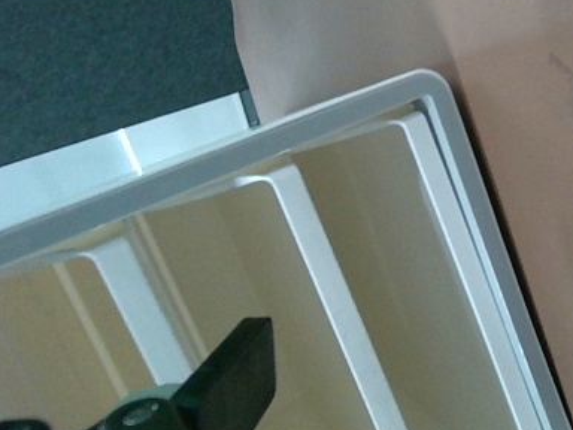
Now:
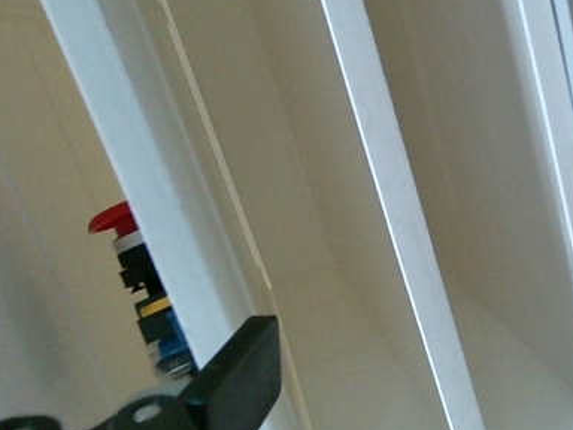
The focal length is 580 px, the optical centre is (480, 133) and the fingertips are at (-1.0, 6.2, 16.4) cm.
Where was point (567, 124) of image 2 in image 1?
[476, 269]
